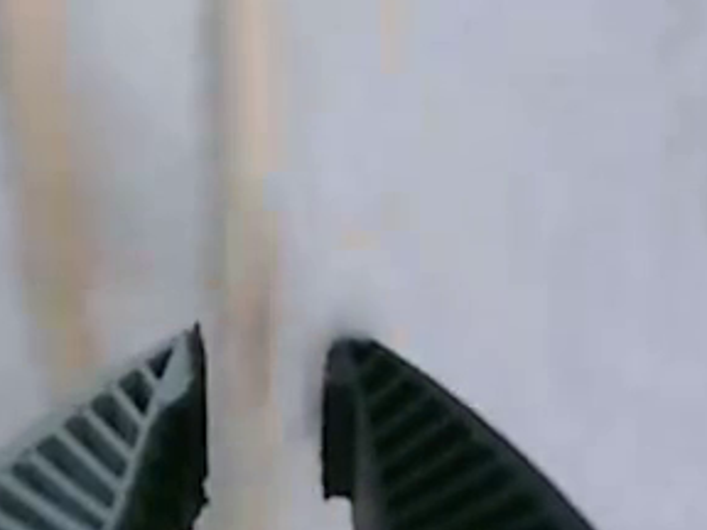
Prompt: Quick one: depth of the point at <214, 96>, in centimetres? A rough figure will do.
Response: It's roughly 13 cm from the lens.

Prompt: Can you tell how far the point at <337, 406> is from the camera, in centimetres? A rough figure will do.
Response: The point at <337, 406> sits about 12 cm away.

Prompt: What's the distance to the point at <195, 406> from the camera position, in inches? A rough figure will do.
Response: The point at <195, 406> sits about 5 in away.

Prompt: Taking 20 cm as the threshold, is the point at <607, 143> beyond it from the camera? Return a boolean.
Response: False

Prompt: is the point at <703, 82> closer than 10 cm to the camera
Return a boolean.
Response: False

